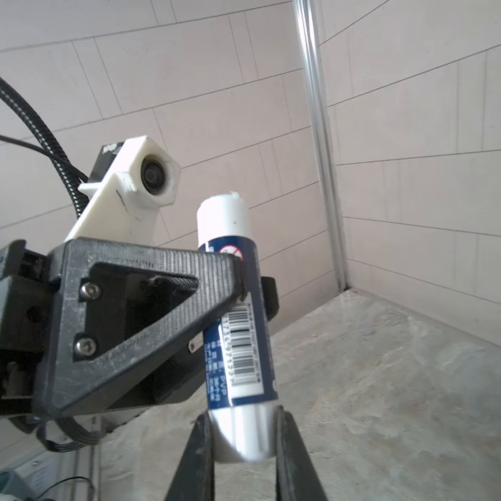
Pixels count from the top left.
The glue stick located at (241, 381) is how far from the camera?
A. 4 inches B. 8 inches
Answer: A.
